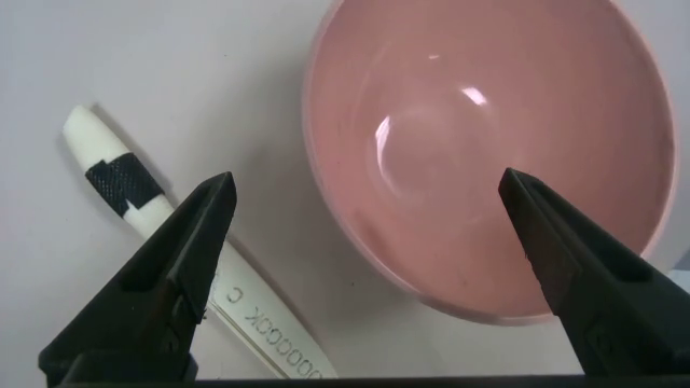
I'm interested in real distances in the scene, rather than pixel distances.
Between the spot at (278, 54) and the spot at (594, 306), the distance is 0.20 m.
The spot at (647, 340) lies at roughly 0.07 m from the camera.
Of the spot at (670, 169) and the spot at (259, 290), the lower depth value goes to the spot at (670, 169).
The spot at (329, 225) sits 0.20 m from the camera.
